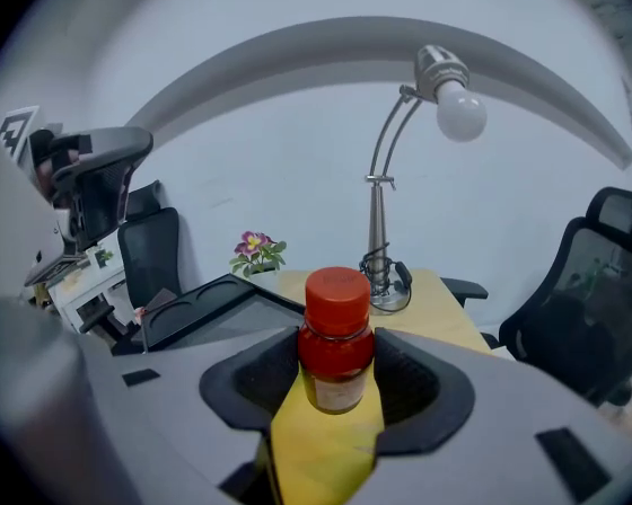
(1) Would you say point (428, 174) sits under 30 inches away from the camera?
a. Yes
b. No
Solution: a. Yes
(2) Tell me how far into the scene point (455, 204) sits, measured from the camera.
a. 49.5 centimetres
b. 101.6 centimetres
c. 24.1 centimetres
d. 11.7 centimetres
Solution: a. 49.5 centimetres
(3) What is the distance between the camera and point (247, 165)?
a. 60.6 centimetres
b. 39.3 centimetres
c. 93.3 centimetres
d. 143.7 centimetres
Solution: a. 60.6 centimetres
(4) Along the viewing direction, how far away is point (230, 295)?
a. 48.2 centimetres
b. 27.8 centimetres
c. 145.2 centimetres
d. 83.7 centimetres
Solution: b. 27.8 centimetres
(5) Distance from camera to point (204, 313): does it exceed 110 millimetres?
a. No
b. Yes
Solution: b. Yes
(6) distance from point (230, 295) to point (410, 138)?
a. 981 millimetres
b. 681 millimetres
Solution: b. 681 millimetres
